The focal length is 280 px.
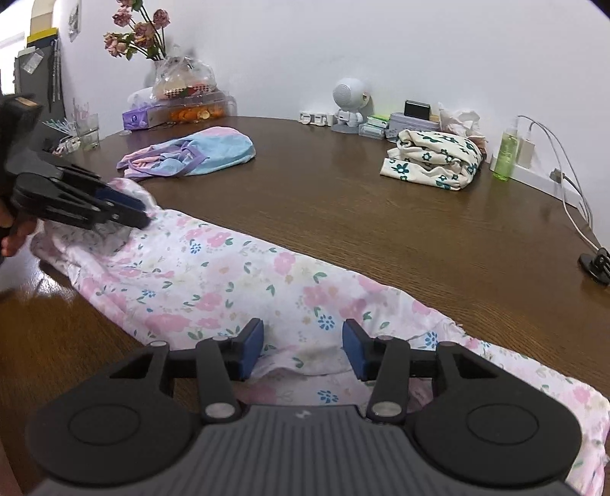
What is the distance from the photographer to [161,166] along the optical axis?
0.387m

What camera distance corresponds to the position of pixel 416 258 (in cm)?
23.3

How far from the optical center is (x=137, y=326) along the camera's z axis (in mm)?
154

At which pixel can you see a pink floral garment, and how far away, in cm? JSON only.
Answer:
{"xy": [229, 267], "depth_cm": 18.7}

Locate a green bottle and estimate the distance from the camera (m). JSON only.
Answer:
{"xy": [507, 153], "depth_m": 0.404}

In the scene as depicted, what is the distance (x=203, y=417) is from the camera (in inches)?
2.08

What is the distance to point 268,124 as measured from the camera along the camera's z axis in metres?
0.674

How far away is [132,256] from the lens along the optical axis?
8.41 inches

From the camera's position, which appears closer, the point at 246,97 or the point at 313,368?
the point at 313,368

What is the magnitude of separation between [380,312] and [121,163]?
52.9 cm

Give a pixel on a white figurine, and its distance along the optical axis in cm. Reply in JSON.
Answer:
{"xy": [349, 105], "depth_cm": 56.6}

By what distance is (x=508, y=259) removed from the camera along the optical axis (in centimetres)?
23.4

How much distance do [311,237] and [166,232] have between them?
131 mm

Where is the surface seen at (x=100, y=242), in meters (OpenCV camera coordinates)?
(-0.192, -0.014, 0.217)

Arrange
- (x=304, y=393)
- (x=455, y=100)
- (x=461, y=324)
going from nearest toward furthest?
1. (x=304, y=393)
2. (x=461, y=324)
3. (x=455, y=100)

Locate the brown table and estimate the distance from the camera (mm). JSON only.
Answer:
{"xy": [343, 214], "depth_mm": 290}

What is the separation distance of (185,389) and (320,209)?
22.2cm

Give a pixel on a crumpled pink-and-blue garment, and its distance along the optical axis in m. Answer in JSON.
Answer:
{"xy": [198, 153], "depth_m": 0.409}

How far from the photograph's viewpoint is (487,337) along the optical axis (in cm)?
16.3

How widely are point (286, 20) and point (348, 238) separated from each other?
2.275ft

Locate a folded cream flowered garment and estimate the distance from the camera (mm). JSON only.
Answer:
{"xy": [435, 160], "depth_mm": 361}

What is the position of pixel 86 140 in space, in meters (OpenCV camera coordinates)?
(-0.682, -0.368, 0.637)

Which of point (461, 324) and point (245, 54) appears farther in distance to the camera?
point (245, 54)
